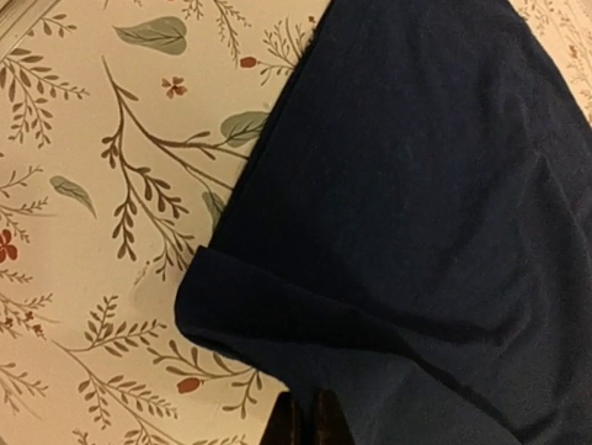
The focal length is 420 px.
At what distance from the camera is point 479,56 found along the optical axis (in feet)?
0.820

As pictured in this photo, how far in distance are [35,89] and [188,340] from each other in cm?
12.9

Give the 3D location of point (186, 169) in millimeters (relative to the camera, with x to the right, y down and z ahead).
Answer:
(-48, -23, 178)

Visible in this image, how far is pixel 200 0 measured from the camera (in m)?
0.177

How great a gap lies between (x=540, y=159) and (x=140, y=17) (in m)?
0.277

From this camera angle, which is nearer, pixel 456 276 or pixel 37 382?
pixel 37 382

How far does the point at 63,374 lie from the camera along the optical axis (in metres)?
0.156

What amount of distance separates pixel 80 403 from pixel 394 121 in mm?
211

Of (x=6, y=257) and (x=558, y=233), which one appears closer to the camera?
(x=6, y=257)

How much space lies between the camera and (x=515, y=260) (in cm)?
26.1

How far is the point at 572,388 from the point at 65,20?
1.410 feet

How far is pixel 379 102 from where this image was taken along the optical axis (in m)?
0.217

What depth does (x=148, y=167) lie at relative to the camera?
171 mm

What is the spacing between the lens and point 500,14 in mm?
260

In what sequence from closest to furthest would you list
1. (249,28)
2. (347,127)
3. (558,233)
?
1. (249,28)
2. (347,127)
3. (558,233)

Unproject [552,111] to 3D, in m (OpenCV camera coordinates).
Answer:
(0.206, -0.086, 0.286)

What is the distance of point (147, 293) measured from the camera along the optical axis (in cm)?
17.2

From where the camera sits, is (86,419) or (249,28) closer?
(86,419)

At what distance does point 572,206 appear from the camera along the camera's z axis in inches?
11.80

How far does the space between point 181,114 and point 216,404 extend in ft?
0.443

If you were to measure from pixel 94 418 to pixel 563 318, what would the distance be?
322 millimetres

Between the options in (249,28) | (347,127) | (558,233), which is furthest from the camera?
(558,233)

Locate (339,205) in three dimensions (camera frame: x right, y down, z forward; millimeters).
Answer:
(21, -9, 207)
